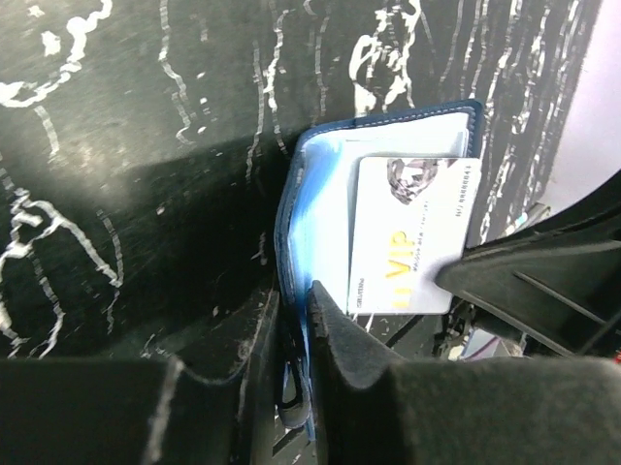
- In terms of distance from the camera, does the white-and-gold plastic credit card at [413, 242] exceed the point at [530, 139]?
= no
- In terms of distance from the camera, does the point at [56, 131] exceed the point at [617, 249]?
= no
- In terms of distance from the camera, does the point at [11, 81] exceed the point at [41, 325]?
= no
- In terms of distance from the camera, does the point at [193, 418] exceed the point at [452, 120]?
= no
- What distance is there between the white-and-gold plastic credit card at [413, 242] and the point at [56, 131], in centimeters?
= 15.4
